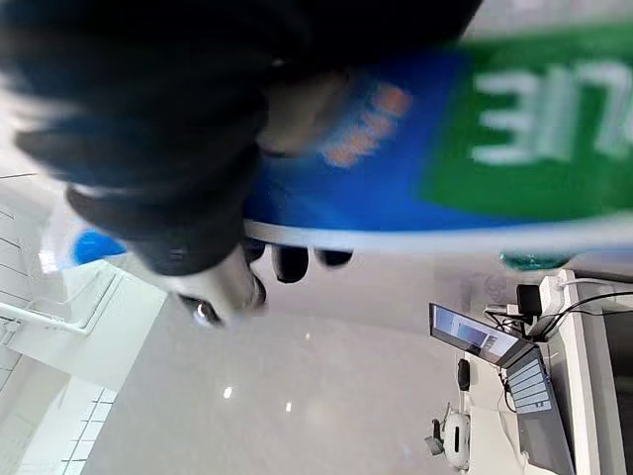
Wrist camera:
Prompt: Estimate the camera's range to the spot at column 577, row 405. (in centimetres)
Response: The spot at column 577, row 405 lies at roughly 58.4 cm from the camera.

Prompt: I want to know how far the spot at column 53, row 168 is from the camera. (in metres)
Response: The spot at column 53, row 168 appears at a camera distance of 0.109 m.

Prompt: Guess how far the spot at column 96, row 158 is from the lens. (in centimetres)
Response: Looking through the camera, the spot at column 96, row 158 is about 10.6 cm away.

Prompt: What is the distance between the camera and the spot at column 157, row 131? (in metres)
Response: The distance between the lens and the spot at column 157, row 131 is 0.106 m.

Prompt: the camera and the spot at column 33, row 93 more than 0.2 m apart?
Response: no

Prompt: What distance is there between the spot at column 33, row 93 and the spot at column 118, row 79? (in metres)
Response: Measured point to point, the spot at column 33, row 93 and the spot at column 118, row 79 are 0.026 m apart.

